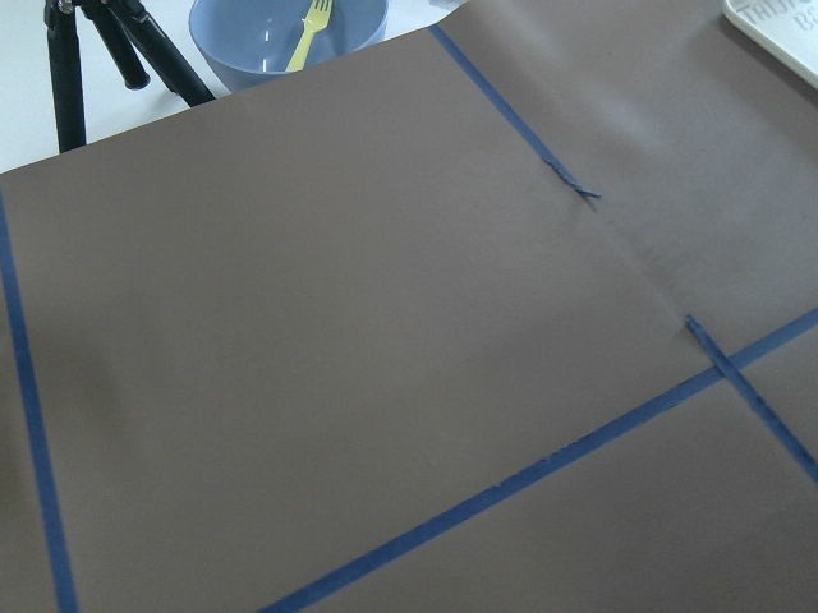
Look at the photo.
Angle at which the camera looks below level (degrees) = 57°
